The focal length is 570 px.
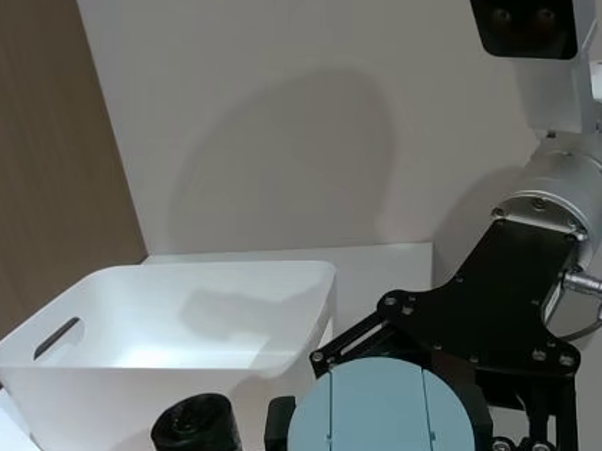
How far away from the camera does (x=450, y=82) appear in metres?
0.77

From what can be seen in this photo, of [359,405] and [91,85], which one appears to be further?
[91,85]

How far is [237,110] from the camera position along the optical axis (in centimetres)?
85.2

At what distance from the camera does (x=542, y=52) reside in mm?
223

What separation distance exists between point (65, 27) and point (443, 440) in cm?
83.1

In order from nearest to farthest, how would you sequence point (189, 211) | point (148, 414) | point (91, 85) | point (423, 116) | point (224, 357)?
point (148, 414)
point (224, 357)
point (423, 116)
point (91, 85)
point (189, 211)

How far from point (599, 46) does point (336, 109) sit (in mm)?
366

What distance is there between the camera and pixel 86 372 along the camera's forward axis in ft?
1.59

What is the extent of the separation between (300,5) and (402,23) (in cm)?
14.0

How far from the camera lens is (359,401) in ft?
0.53

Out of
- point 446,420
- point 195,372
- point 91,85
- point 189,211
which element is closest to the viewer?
point 446,420

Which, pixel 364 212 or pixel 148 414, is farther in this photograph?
pixel 364 212

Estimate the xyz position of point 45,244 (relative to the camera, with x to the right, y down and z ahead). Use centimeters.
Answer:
(-33.3, 2.5, 77.0)

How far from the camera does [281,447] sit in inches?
6.41

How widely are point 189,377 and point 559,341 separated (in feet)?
1.04

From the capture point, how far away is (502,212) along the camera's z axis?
28.7 cm

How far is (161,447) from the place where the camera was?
304mm

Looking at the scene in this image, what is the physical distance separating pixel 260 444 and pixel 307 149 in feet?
1.57

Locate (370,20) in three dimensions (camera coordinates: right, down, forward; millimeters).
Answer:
(94, -276, 757)

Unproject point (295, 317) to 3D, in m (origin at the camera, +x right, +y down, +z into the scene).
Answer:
(-0.005, 0.106, 0.653)

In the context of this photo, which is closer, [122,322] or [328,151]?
[122,322]

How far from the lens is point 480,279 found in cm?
25.1

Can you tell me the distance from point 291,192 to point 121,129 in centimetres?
28.3
